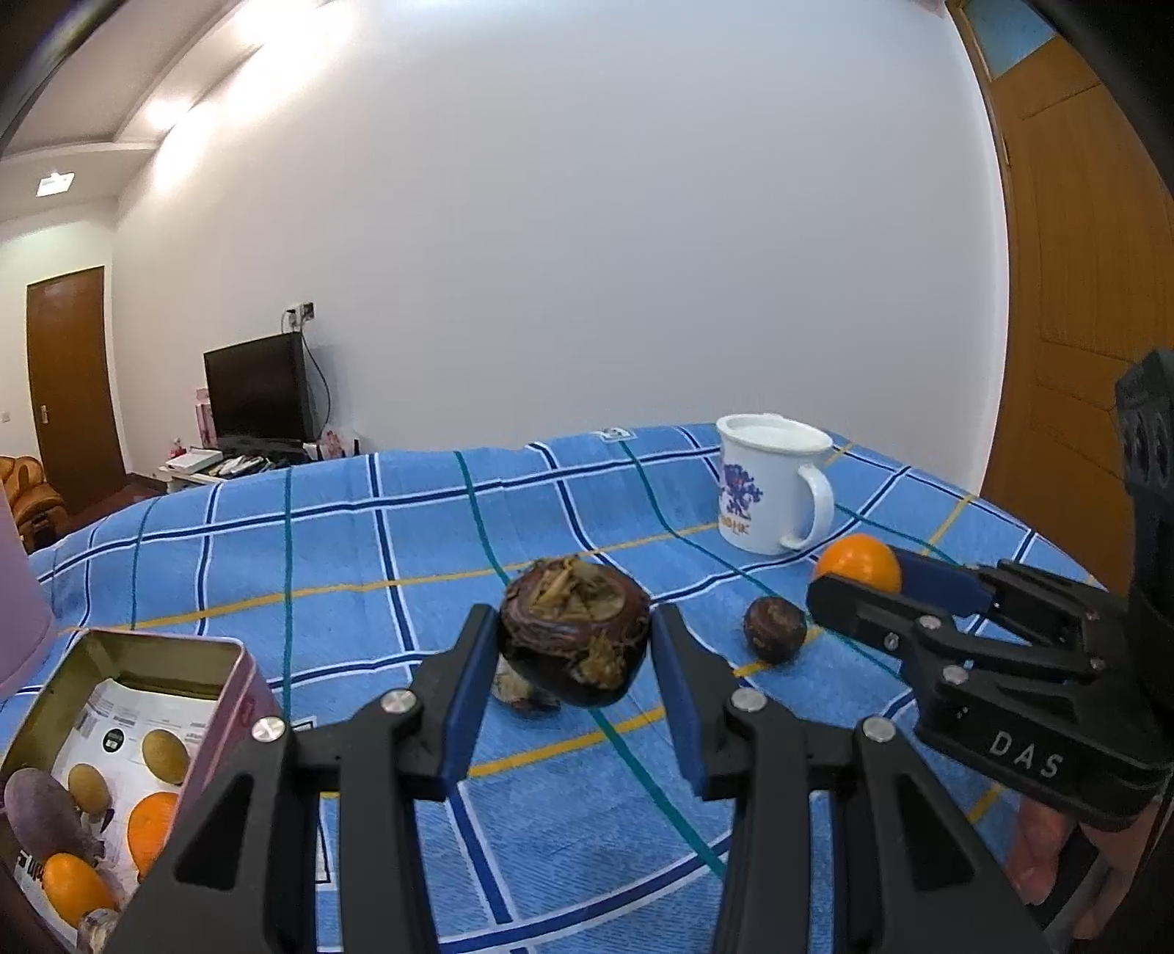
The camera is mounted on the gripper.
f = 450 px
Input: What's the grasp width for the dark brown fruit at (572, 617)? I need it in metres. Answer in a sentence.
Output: The estimated width of the dark brown fruit at (572, 617) is 0.039 m.
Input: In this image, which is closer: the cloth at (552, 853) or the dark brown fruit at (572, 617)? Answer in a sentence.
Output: Between the cloth at (552, 853) and the dark brown fruit at (572, 617), the one that comes first in depth is the dark brown fruit.
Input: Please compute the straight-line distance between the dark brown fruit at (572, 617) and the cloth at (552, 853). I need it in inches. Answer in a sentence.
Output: In the real scene, the dark brown fruit at (572, 617) and the cloth at (552, 853) are separated by 4.1 in, point to point.
